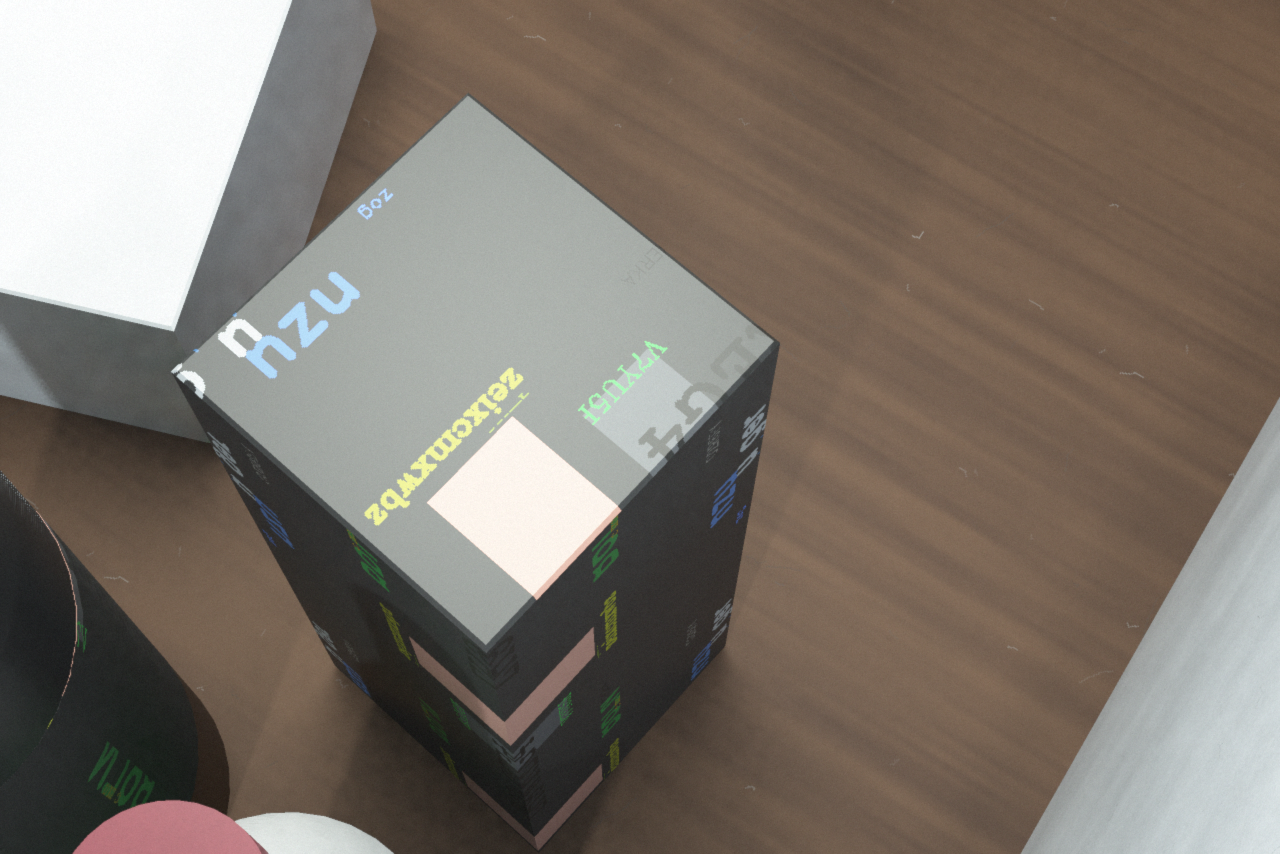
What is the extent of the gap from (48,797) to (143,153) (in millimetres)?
172

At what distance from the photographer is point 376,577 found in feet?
1.099

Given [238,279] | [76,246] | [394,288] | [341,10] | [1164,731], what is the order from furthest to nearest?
[341,10] > [238,279] > [76,246] > [1164,731] > [394,288]

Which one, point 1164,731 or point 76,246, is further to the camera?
point 76,246

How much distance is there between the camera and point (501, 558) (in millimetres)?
315

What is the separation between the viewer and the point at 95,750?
383mm

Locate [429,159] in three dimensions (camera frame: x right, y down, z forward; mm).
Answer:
(-37, -47, 341)

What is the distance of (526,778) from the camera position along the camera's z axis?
0.411 meters

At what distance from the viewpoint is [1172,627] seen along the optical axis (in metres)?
0.459

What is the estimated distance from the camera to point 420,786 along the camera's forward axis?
1.644 feet

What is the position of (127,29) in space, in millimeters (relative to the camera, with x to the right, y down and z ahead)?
(-128, -99, 489)

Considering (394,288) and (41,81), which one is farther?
(41,81)

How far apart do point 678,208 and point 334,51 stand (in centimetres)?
10.6

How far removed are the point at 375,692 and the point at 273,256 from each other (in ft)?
0.405

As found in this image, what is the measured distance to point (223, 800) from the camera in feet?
1.617

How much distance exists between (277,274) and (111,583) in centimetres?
21.4

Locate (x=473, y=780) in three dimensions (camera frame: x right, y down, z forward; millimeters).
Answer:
(-40, 86, 476)

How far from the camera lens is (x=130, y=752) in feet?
1.327

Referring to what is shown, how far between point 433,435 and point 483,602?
0.030 m

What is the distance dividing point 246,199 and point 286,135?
3.0 cm

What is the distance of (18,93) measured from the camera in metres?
0.482

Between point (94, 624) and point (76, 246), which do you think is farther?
point (76, 246)

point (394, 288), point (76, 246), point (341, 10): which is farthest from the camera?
point (341, 10)
